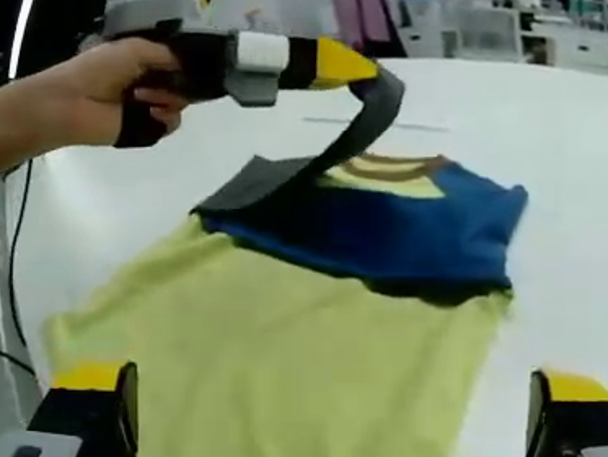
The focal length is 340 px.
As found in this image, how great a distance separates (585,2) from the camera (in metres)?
3.161

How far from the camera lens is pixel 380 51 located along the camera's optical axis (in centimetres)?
179.1

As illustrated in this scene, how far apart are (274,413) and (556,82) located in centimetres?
84.5

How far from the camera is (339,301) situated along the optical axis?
0.249 m

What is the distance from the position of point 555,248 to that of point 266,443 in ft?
0.846

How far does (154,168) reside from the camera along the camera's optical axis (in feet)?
1.991

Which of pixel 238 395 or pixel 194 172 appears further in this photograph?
pixel 194 172

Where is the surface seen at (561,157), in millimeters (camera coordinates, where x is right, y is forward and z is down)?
(320, 337, -85)

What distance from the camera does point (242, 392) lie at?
7.91 inches

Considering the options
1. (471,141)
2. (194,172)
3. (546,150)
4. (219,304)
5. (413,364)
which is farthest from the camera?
(194,172)

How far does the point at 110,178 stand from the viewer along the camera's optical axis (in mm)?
638

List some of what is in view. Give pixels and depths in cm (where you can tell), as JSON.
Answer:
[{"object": "dark sleeve", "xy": [348, 142]}, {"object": "garment", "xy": [323, 332], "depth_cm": 22.9}, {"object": "thin black cable", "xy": [10, 281]}]

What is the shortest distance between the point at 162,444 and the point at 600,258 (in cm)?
34.9

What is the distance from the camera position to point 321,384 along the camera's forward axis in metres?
0.195

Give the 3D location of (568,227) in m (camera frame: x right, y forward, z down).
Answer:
(0.235, 0.244, 0.002)

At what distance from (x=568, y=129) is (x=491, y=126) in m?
0.128

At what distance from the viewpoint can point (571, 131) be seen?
1.267 ft

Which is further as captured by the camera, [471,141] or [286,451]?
[471,141]
